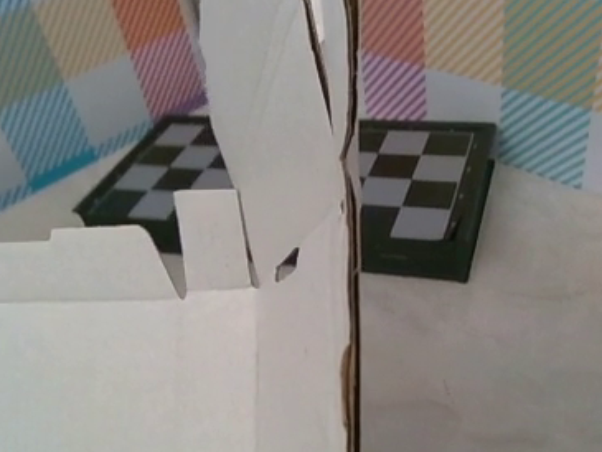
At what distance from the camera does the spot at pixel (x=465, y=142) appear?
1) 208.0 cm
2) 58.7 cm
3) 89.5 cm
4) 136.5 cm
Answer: 2)
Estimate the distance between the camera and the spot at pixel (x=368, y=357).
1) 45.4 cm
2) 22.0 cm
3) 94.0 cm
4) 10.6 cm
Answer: 1)
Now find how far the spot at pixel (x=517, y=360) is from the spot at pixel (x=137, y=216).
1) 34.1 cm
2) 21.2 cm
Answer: 1)
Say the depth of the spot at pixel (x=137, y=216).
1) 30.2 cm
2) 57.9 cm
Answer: 2)
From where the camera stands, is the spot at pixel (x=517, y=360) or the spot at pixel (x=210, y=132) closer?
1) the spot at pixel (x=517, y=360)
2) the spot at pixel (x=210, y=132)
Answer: 1)
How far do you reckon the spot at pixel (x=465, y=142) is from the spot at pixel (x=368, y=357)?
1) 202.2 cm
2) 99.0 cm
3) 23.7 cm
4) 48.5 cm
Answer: 3)
